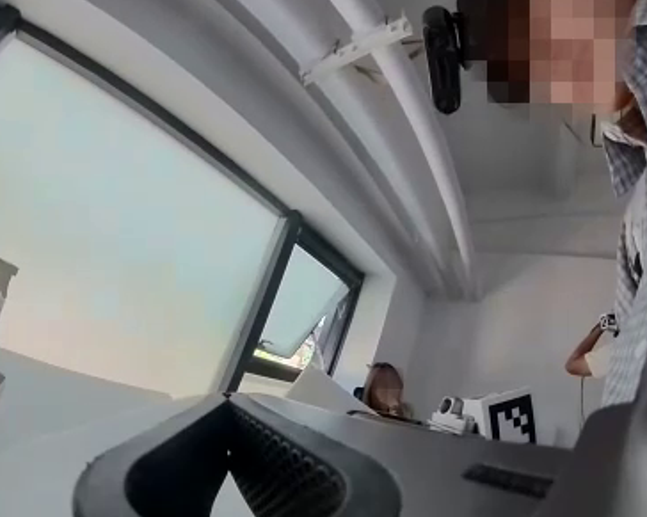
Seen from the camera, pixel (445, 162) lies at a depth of 4 feet.
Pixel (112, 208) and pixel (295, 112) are 3 feet apart.
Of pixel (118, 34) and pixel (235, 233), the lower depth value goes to pixel (118, 34).
